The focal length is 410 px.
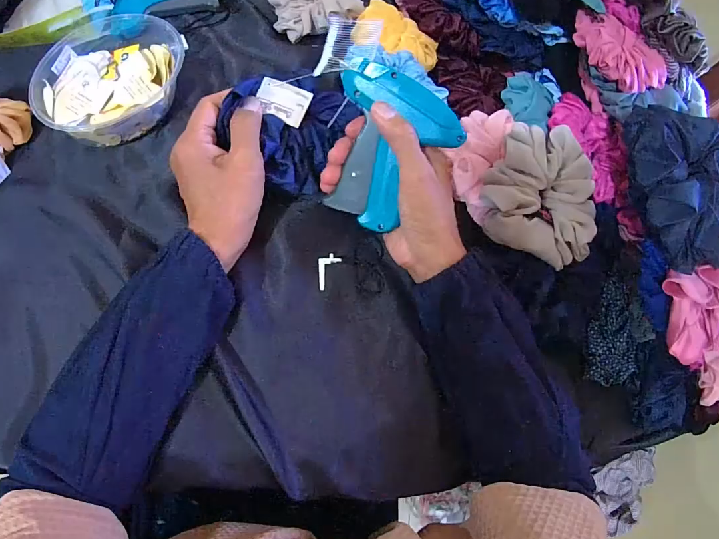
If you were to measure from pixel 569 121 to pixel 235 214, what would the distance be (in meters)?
0.329

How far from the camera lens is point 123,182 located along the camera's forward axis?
1.009 feet

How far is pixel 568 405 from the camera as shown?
296mm

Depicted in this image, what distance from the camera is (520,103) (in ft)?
1.213

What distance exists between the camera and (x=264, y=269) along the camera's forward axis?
32.3 centimetres

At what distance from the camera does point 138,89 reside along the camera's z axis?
297 millimetres

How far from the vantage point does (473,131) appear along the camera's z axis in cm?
37.4

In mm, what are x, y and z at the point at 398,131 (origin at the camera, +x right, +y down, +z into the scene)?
(31, -98, 280)

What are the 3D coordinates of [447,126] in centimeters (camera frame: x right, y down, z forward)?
(7.0, -10.7, 29.3)

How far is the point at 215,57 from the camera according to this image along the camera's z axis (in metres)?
0.364

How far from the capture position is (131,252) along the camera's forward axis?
0.957 feet

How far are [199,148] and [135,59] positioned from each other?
0.494 feet

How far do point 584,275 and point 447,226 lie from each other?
0.621 feet

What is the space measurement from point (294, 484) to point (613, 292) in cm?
36.9

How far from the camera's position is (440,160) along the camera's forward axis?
319mm

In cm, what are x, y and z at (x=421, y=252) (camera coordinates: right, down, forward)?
(4.7, -1.3, 30.8)
